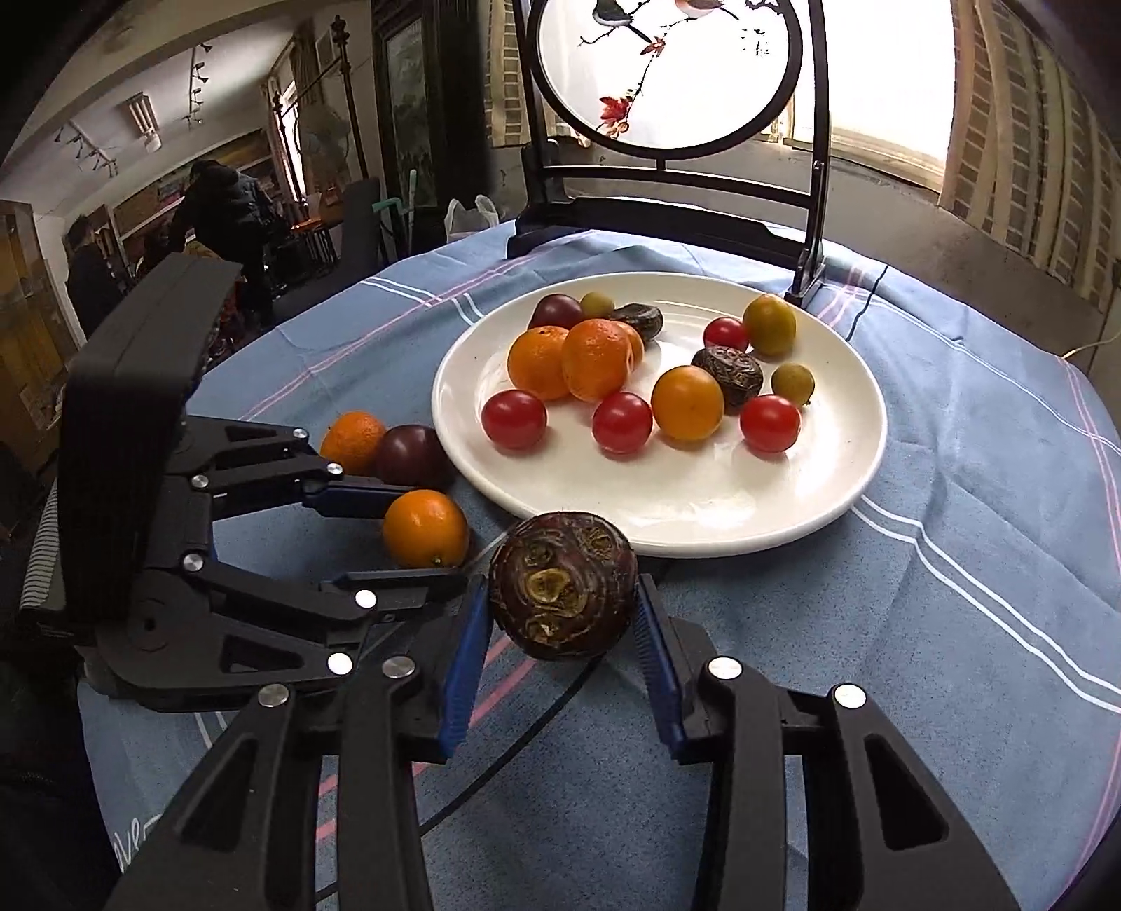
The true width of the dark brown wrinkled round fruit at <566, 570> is 3.9 cm.
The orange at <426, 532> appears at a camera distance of 16.6 cm.
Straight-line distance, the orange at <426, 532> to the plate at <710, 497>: 12.6 cm.
